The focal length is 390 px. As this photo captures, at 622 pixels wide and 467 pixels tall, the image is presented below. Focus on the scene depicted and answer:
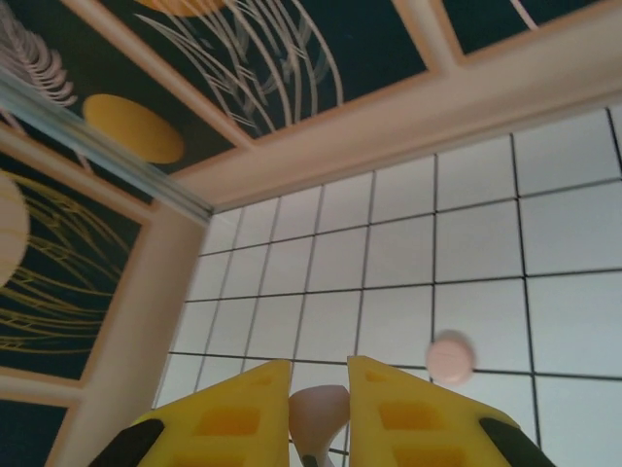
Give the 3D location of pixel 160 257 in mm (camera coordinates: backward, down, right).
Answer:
(-809, 42, -317)

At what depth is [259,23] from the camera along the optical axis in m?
0.457

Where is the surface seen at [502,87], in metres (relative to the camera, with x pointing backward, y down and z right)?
(-0.473, -0.187, 0.239)

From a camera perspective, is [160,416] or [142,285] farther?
[142,285]

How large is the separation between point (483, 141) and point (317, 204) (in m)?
0.274

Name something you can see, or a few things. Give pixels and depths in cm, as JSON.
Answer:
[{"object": "pink case", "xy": [450, 357], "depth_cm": 40.0}, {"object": "pale earbud", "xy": [319, 411], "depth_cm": 9.3}]

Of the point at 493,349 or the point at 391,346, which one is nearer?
the point at 493,349

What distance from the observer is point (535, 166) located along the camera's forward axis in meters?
0.455

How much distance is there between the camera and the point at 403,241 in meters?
0.521

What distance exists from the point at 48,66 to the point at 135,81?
0.452 ft

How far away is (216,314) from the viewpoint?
691 millimetres

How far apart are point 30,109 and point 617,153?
0.841 m

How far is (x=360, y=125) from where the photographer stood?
1.904ft

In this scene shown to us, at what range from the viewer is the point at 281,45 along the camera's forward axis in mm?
478

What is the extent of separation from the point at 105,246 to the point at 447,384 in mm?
637

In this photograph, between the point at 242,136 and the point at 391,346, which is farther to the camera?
the point at 242,136

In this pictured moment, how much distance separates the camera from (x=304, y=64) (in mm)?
499

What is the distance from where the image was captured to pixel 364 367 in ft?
0.273
